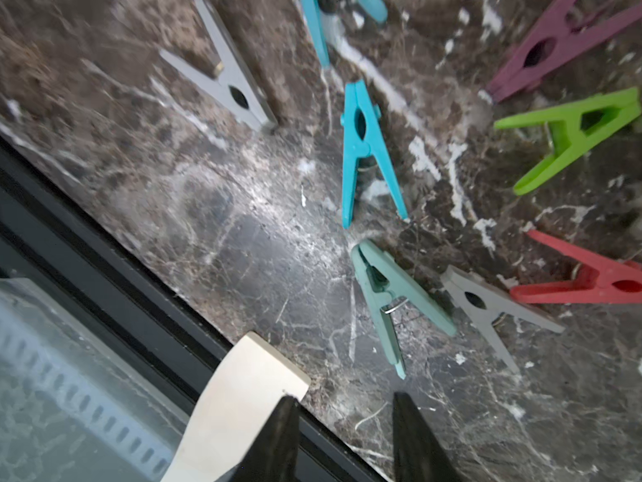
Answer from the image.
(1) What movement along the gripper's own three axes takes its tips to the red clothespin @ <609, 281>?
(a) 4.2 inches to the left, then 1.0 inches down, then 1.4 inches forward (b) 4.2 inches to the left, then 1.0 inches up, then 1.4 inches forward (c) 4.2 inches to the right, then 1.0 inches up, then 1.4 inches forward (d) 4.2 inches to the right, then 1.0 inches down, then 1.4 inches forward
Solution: c
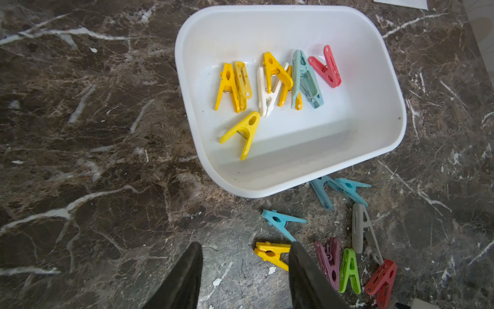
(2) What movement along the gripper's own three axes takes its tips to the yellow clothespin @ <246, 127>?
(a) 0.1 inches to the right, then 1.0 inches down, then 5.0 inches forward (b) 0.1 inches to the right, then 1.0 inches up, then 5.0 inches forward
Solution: b
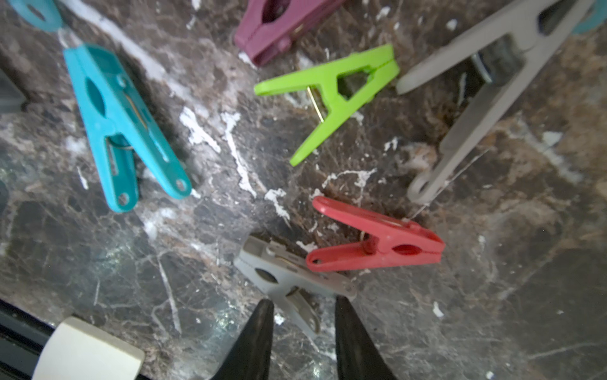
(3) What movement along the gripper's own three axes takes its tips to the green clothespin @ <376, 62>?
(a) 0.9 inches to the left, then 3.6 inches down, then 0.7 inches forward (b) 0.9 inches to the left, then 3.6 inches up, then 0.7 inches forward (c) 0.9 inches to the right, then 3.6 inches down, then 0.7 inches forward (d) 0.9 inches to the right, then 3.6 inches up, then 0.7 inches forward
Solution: d
